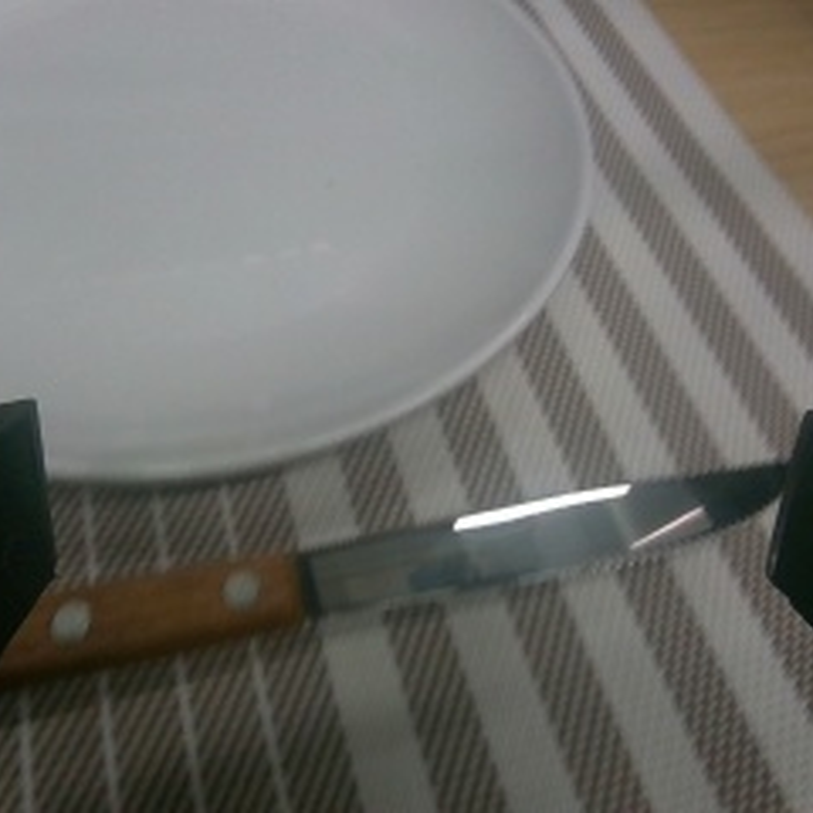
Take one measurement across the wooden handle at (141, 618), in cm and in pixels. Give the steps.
Actual size ≈ 1.2 cm
Endpoints: (134, 581), (149, 654)
Apparent size = √((149 − 134)² + (654 − 581)²) = 75 px
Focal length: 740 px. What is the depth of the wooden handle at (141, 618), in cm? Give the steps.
Depth = focal length × actual size / apparent size = 740 × 1.2 / 75 = 11.8 cm
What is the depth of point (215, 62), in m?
0.21
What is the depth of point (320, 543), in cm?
13.6
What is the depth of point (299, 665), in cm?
12.5
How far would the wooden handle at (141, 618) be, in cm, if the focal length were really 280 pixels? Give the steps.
Depth = focal length × actual size / apparent size = 280 × 1.2 / 75 = 4.5 cm
